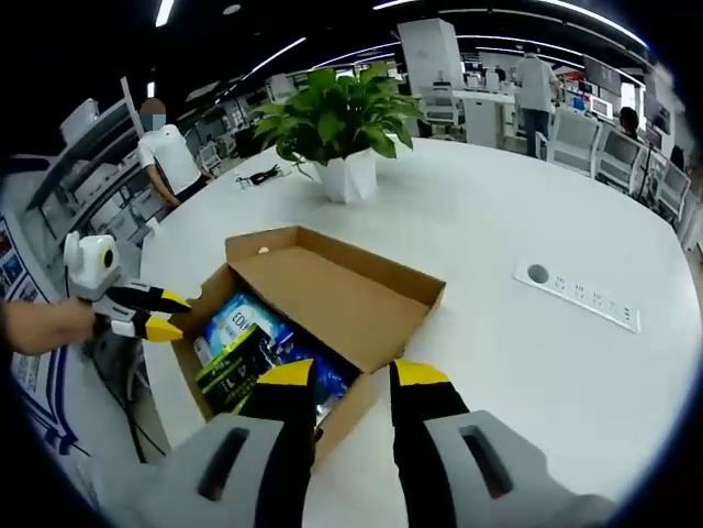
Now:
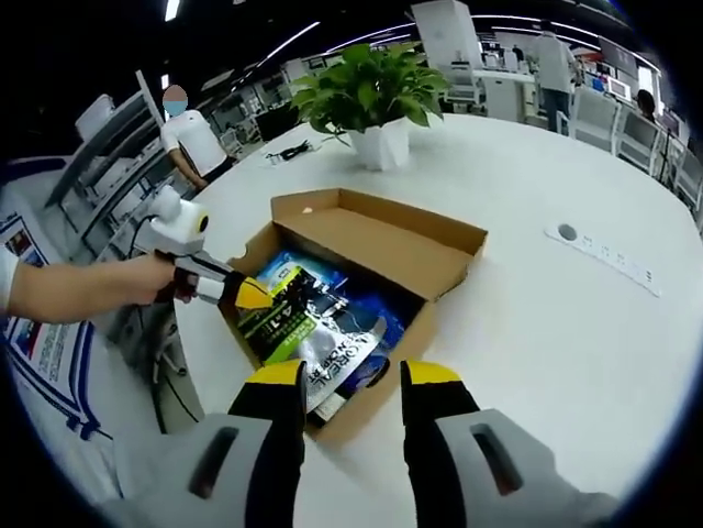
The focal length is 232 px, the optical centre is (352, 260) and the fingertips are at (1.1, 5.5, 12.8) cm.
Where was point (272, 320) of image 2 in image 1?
[228, 379]
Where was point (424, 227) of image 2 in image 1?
[380, 275]
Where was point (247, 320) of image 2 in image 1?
[204, 374]
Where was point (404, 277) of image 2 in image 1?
[348, 340]
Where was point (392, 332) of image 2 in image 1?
[333, 395]
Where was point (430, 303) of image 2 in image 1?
[366, 374]
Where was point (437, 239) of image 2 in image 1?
[394, 288]
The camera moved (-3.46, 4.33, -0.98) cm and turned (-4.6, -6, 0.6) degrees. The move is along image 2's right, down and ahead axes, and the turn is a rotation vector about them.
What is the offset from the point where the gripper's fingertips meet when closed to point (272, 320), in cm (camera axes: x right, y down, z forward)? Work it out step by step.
Same point in image 1: (228, 379)
Lens distortion: too large to triangulate
Estimated depth: about 25.5 cm
Right of the camera: about -9.4 cm
Down from the camera: about 7.1 cm
Offset = (right, down, depth) - fingertips = (-9.4, 7.1, 25.5) - (1.1, 5.5, 12.8) = (-10.5, 1.6, 12.7) cm
Is that point where the fingertips would close? no
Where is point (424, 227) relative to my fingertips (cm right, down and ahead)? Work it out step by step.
Same point in image 1: (380, 275)
Lens distortion: small
Corrected for the turn = (380, 275) rotated by (4.6, 6, -0.6) degrees = (405, 256)
Parallax in y = 256 - 227 = 29 px
Pixels from centre = 256 - 260 = -4 px
Depth = (focal length * move down - pixels from centre * move ahead) / parallax = (232 * 4.33 - (-4) * (-0.98)) / 29 = (1004.56 - 3.92) / 29 = 1000.64 / 29 = 34.5 cm
Right of the camera: about 11.1 cm
Down from the camera: about -5.1 cm
Offset = (right, down, depth) - fingertips = (11.1, -5.1, 34.5) - (1.1, 5.5, 12.8) = (10.0, -10.6, 21.7) cm
Is that point where the fingertips would close? no
